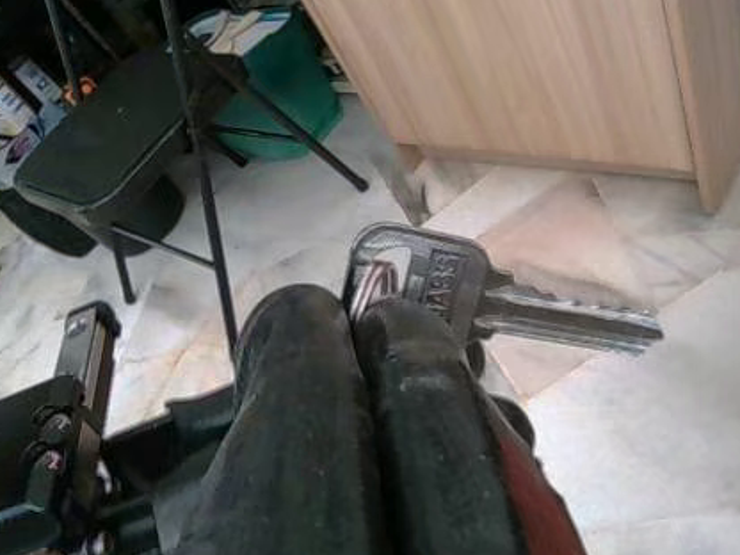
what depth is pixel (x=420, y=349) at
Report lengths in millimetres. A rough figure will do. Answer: 77 millimetres
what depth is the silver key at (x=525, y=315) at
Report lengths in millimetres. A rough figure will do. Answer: 141 millimetres
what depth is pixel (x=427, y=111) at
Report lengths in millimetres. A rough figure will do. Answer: 1256 millimetres
